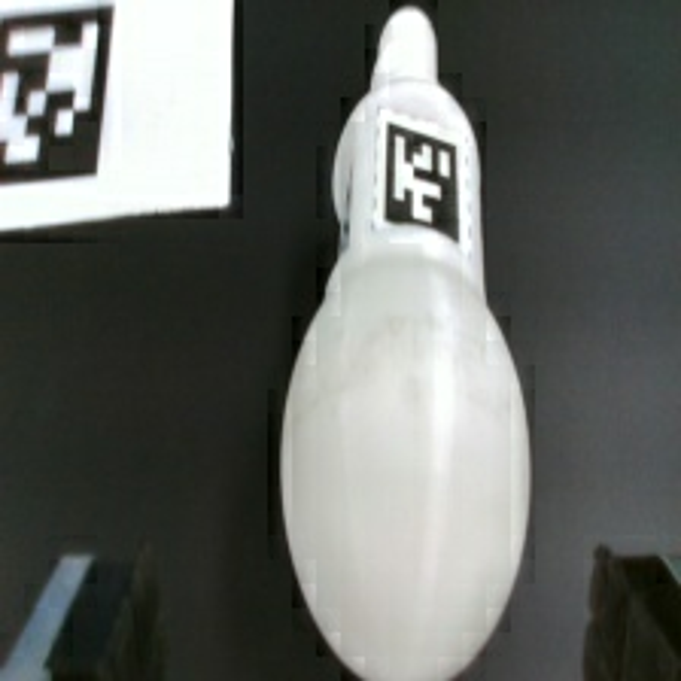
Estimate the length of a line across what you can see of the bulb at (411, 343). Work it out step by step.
Actual size ~ 4.6 cm
Edge pixels: (302, 343), (506, 343)
Size in the image = 506 - 302 = 204 px
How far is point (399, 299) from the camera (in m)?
0.102
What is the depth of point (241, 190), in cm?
17.8
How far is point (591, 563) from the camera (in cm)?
14.4
